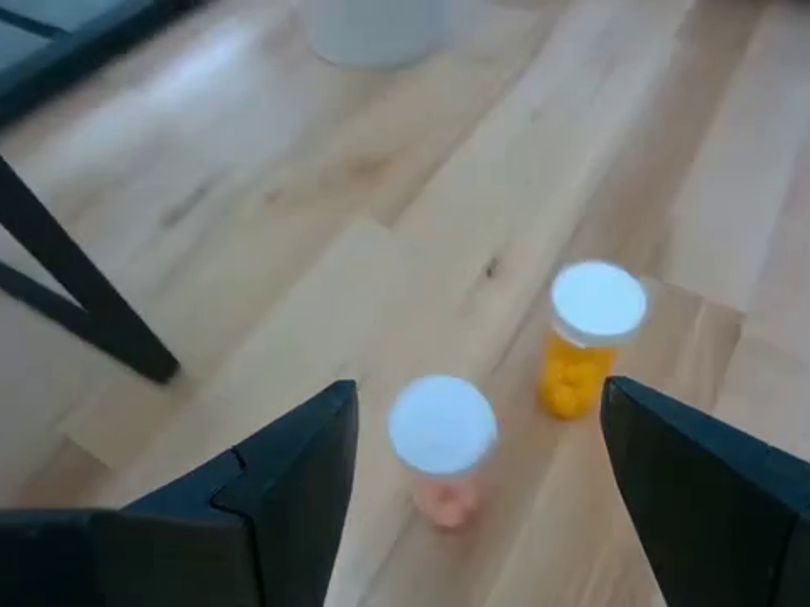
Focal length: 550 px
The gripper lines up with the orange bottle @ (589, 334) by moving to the right.
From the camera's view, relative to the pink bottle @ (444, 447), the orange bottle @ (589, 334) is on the right.
